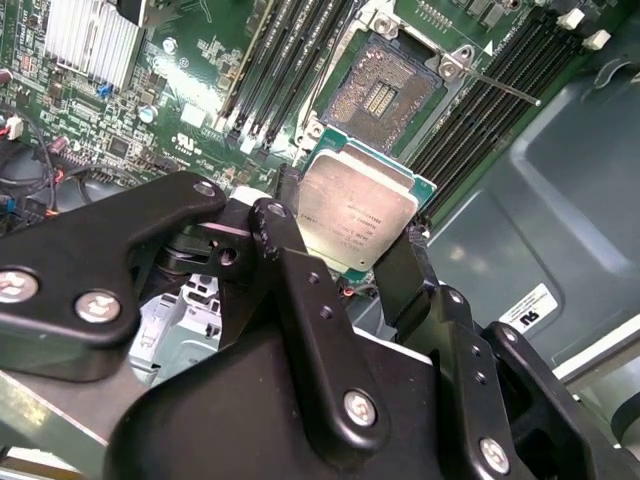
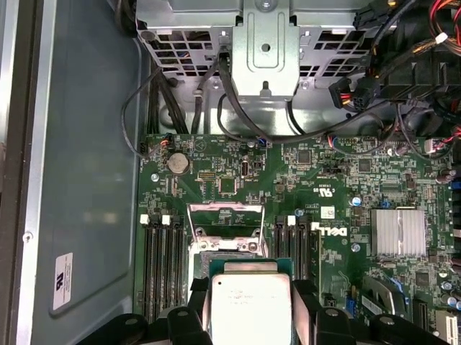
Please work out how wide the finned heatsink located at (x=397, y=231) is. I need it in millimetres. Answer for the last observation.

46 mm

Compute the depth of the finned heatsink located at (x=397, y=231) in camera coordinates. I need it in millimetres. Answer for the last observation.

257 mm

